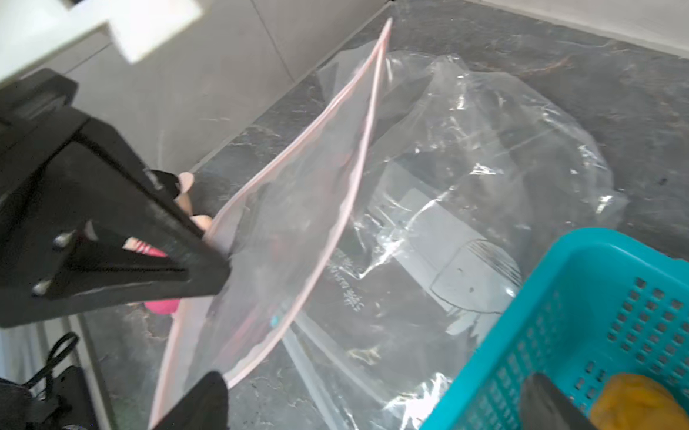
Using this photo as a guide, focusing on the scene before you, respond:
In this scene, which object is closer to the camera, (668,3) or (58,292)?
(58,292)

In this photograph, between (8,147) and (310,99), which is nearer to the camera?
(8,147)

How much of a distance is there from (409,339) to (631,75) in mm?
390

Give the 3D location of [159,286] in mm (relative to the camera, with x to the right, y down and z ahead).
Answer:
(-78, 27, 182)

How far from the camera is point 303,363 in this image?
15.92 inches

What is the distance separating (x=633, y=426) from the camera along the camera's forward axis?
23.8 centimetres

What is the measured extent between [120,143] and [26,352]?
499 millimetres

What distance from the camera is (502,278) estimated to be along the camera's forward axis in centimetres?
34.4

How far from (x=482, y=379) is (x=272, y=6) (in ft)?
1.985

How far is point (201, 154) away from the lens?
699 mm

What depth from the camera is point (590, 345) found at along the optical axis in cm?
31.3

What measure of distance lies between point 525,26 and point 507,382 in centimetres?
47.8

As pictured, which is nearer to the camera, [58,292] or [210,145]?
[58,292]

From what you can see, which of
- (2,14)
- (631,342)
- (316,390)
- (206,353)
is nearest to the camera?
(2,14)

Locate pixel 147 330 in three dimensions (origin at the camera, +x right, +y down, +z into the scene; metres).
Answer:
(-0.219, 0.118, 0.490)

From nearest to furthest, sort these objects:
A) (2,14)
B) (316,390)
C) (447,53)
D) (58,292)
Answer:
(2,14)
(58,292)
(316,390)
(447,53)

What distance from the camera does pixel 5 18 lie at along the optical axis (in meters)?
0.115

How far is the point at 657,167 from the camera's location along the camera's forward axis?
1.205 feet

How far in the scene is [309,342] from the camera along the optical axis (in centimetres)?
41.2

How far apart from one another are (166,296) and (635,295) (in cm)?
28.6

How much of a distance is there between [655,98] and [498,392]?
366 millimetres

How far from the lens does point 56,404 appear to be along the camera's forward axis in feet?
1.505

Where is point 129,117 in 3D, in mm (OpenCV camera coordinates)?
(-314, -138, 601)
